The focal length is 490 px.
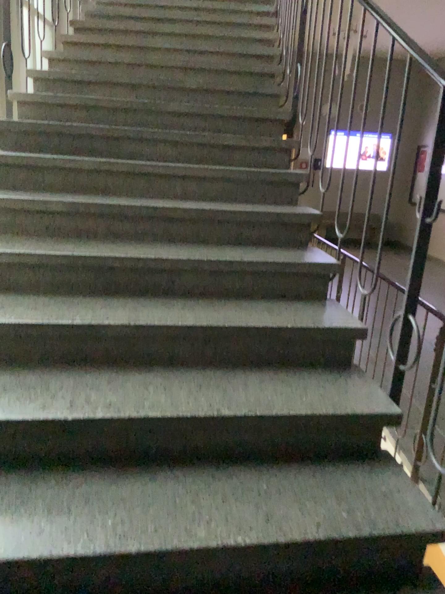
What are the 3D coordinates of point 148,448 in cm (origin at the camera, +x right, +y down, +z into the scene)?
(-21, 45, 140)

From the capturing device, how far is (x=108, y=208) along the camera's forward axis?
211 centimetres

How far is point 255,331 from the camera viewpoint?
164cm

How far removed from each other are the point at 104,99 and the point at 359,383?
7.60 ft

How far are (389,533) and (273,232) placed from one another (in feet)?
4.42

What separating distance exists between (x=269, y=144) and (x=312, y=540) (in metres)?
2.12

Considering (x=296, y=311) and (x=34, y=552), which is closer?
(x=34, y=552)

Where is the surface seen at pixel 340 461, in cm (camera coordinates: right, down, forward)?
(36, 52, 150)

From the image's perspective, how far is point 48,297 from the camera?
70.6 inches

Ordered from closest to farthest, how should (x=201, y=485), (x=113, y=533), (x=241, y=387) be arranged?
(x=113, y=533)
(x=201, y=485)
(x=241, y=387)

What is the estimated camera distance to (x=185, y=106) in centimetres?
301

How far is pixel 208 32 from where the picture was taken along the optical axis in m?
3.81

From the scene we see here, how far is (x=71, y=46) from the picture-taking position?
3682 mm

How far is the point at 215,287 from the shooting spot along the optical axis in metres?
1.92

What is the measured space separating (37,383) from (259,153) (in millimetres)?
1756

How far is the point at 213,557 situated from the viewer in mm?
1157

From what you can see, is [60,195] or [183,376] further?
[60,195]

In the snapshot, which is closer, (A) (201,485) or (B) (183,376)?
(A) (201,485)

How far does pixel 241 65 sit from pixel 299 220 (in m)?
1.75

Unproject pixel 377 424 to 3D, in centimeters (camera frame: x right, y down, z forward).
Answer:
(46, 40, 146)

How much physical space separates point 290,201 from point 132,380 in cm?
130

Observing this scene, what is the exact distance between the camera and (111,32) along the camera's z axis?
3783 millimetres

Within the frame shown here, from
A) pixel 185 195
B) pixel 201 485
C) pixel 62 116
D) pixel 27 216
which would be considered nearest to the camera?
pixel 201 485
